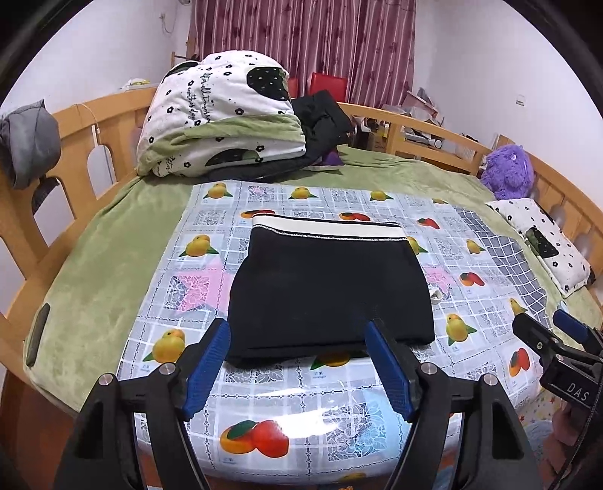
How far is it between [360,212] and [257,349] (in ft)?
1.59

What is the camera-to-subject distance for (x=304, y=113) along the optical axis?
2.673 ft

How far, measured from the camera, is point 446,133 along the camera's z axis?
978mm

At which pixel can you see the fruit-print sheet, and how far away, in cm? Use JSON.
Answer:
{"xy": [309, 407], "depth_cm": 25.1}

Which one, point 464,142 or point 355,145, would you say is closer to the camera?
point 464,142

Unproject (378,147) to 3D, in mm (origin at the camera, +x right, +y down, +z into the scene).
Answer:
(695, -984, 1738)

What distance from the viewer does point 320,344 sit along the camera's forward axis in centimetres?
28.5

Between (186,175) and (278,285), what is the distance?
2.047ft

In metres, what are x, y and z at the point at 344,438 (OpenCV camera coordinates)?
(0.057, 0.219, 0.220)

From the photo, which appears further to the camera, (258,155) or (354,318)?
(258,155)

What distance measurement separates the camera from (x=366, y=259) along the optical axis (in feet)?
1.31

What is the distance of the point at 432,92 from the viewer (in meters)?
1.65

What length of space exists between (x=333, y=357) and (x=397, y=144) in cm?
120.6

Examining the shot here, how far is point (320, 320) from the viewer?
0.31 m

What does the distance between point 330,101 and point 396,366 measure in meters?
1.02

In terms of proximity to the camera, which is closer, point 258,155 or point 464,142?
point 258,155

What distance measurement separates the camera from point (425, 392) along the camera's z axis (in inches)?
2.45

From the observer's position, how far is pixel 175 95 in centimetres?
55.4
